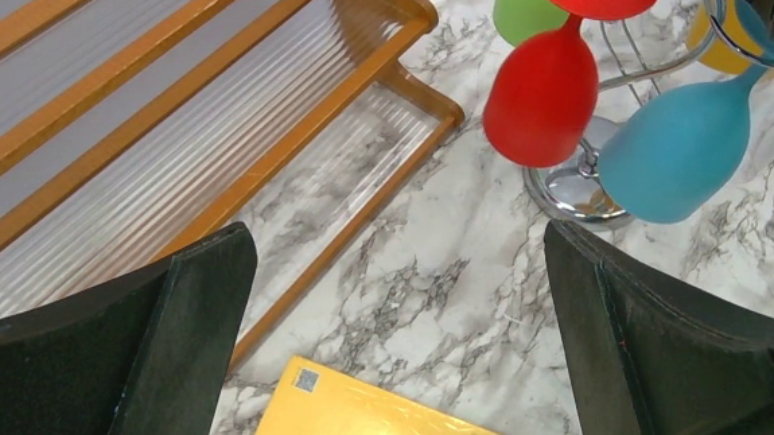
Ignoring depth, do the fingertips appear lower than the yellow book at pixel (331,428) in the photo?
No.
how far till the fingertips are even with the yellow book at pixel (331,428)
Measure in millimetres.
That'd be 42 mm.
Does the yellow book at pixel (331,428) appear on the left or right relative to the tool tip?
Confirmed: left.
